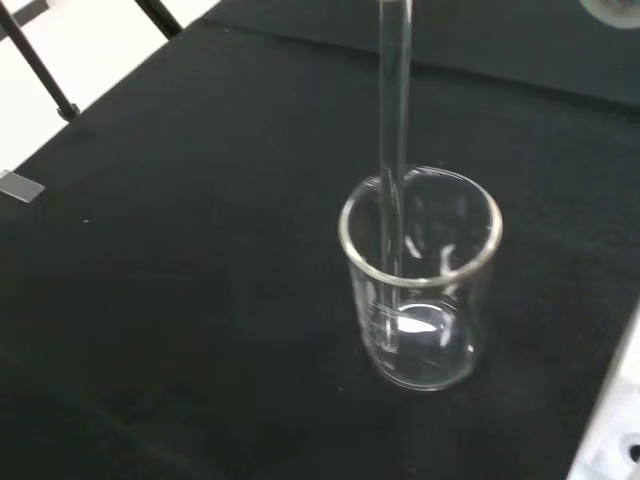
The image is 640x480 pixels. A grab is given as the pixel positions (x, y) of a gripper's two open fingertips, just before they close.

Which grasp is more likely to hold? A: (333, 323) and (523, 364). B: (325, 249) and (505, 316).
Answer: B

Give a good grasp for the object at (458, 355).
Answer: [[324, 264], [519, 260]]

